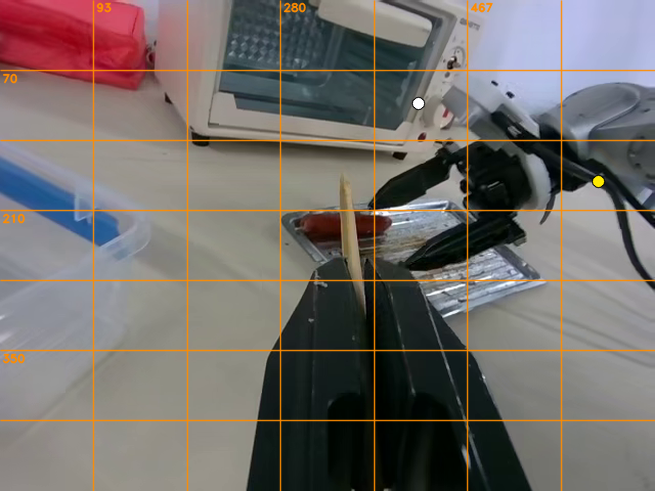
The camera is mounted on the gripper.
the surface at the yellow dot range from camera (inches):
10.8
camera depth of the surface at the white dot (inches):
20.1
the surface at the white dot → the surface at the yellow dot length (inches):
11.1
